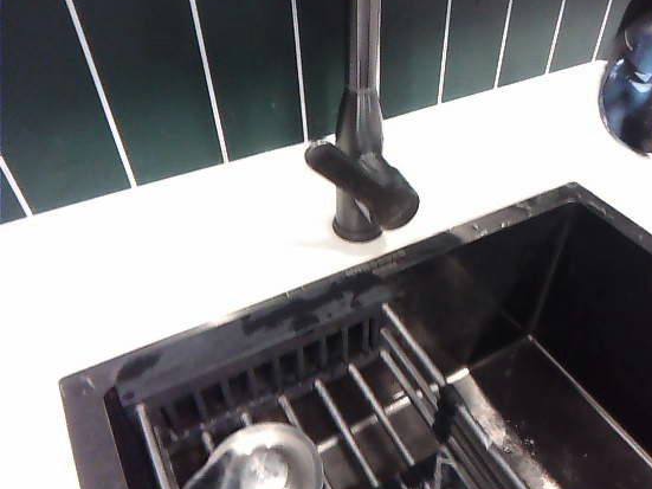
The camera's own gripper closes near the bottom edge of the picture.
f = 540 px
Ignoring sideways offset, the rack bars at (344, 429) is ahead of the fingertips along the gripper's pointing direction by 24.0 centimeters.
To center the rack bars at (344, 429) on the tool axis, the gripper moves 2.8 centimeters left and 24.6 centimeters down.
